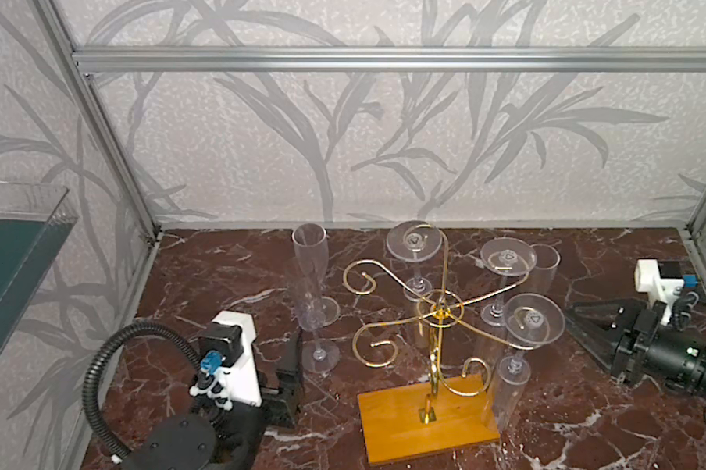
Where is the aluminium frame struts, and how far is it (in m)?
(92, 62), 0.960 m
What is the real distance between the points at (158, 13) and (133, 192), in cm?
38.3
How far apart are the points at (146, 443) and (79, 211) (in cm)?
73.2
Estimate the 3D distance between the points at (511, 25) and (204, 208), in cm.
72.7
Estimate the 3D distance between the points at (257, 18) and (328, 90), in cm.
16.8
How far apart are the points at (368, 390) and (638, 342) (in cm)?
51.4
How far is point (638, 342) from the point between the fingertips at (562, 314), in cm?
10.5
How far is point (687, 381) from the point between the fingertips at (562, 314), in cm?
14.8
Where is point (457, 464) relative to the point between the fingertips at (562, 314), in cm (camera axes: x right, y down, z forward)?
-10.0, 25.2, 23.0
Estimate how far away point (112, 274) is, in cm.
113.7
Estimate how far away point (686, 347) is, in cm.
59.9
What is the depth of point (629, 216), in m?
1.282
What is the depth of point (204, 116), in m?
1.074
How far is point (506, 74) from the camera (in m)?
1.016
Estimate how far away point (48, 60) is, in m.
0.931
